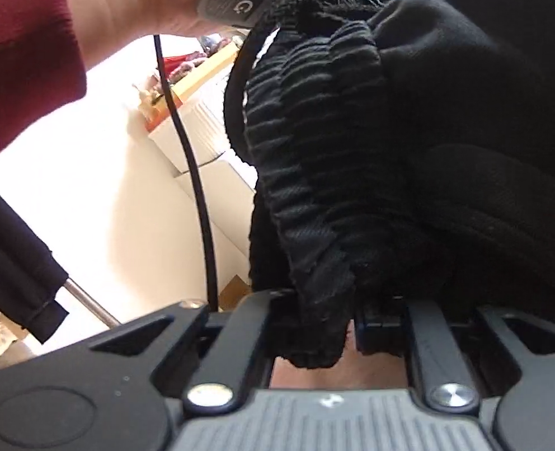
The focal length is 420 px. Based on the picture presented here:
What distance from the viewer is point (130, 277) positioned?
1236 millimetres

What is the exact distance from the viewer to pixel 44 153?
43.04 inches

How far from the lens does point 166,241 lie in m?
1.30

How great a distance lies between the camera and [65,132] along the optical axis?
44.74 inches

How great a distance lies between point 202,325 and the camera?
91 millimetres

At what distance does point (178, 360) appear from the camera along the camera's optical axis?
0.08 metres

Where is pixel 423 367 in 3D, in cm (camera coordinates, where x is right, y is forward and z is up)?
(2.4, 6.6, -2.5)

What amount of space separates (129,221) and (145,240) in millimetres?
78

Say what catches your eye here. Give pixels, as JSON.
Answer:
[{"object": "black cable", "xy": [192, 166]}, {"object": "ribbed band", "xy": [315, 166]}]

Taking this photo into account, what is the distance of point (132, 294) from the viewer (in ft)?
4.05

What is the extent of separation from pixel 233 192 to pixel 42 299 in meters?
0.55

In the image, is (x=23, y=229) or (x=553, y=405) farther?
(x=23, y=229)

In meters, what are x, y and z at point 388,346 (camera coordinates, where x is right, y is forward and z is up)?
(0.026, 0.096, -0.030)

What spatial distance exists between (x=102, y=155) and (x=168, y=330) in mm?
1255

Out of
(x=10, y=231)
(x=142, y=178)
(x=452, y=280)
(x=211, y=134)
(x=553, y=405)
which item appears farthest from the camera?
(x=142, y=178)

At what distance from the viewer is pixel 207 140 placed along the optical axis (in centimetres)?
105.7

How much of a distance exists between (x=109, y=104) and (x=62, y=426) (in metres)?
1.34

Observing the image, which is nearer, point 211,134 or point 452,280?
point 452,280
